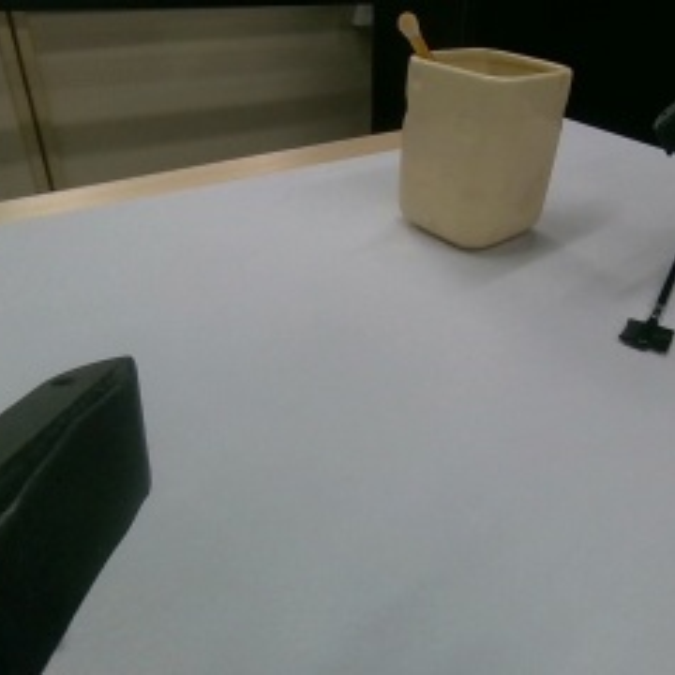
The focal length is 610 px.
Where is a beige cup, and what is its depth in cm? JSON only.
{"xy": [487, 94], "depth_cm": 34.5}
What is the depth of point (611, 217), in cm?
47.0
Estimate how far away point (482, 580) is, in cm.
20.2
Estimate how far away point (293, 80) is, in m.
1.670
